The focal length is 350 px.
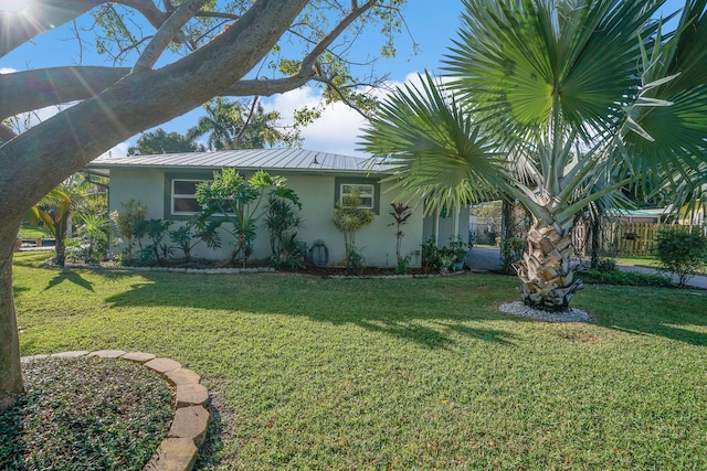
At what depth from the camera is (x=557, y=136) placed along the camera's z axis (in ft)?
17.1

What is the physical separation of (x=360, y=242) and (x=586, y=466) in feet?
27.6

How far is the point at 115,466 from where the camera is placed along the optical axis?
2.09m

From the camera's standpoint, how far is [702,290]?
8.84 m

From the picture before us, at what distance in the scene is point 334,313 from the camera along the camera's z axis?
573 centimetres

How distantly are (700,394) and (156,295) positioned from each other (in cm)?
771

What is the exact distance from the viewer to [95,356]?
350cm

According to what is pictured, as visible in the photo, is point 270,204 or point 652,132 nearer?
point 652,132

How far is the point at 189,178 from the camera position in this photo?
10477 mm

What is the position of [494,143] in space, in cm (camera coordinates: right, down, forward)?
(210, -137, 522)

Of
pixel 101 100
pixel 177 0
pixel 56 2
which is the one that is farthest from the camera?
pixel 177 0

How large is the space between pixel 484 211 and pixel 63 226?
29.3 metres

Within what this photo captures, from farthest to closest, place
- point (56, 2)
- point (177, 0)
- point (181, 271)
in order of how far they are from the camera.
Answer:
point (181, 271)
point (177, 0)
point (56, 2)

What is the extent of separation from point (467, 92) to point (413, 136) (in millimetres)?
1091

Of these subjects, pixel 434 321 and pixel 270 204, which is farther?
pixel 270 204

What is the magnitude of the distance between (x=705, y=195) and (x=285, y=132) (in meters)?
10.0

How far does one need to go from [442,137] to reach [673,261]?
8.24 m

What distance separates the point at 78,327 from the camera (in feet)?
15.5

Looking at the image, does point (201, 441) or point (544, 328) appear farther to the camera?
point (544, 328)

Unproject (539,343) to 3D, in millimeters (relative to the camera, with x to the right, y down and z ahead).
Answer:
(2405, 1399, 4527)

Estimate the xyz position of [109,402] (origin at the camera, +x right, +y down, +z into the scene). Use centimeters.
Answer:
(-182, 125, 262)

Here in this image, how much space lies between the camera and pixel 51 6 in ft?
11.8

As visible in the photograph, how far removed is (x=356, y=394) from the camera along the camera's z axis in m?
3.15
